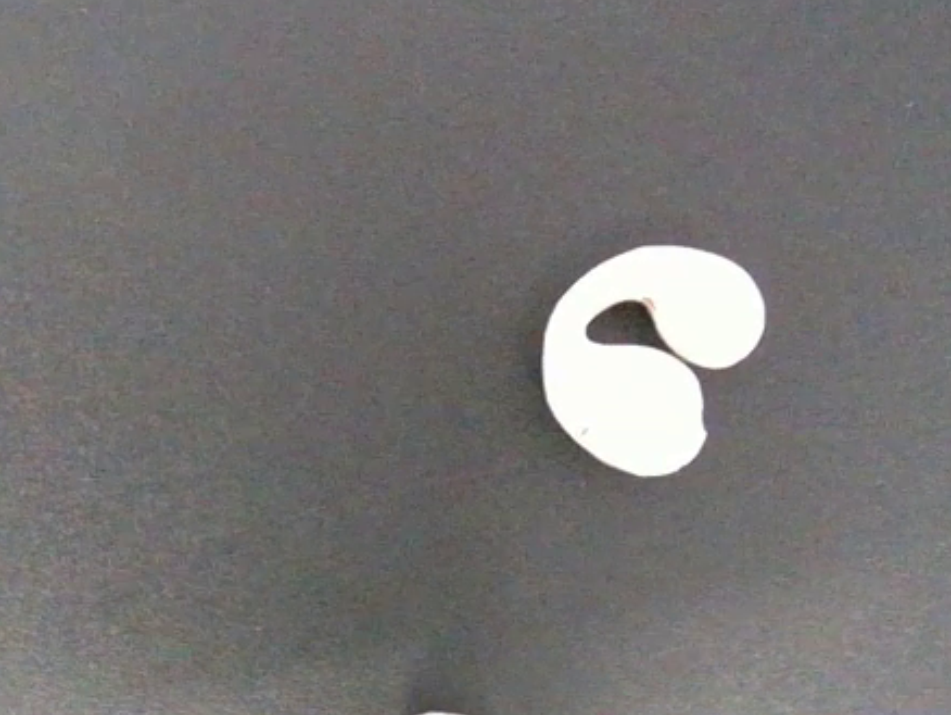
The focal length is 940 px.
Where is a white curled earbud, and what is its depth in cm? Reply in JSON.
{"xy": [626, 405], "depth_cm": 11.4}
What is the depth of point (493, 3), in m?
0.12
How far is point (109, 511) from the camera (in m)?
0.12
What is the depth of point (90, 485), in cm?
11.8
